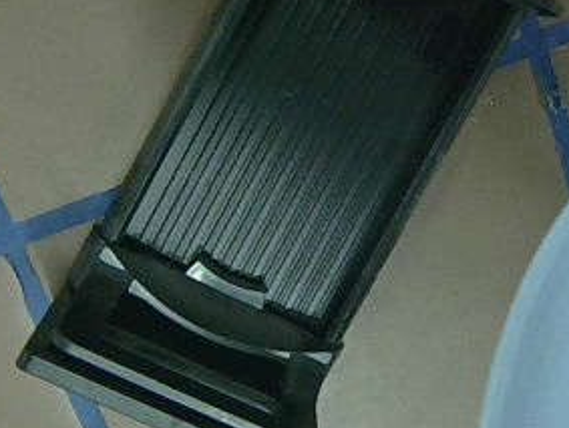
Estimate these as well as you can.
Give me the range from the camera to the spot at (33, 398). Answer: The distance between the lens and the spot at (33, 398) is 42.0cm.
does the spot at (389, 378) exceed 60cm in distance from the camera
Answer yes or no. Answer: no
Quick check: how far is the spot at (33, 398) from the spot at (121, 246)? Answer: The estimated distance from the spot at (121, 246) to the spot at (33, 398) is 8.6cm.
Distance of the spot at (461, 121) from the lens? Answer: Relative to the camera, the spot at (461, 121) sits at a depth of 38.4cm.
The spot at (334, 226): less than 97cm from camera? Answer yes or no. Answer: yes
depth of the spot at (121, 246) Answer: The camera sees the spot at (121, 246) at a depth of 38.7cm.
What is the distance between the camera and the spot at (513, 121)? Answer: The camera sees the spot at (513, 121) at a depth of 40.8cm.
Let me know the depth of the spot at (9, 57). Answer: The depth at the spot at (9, 57) is 39.3cm.
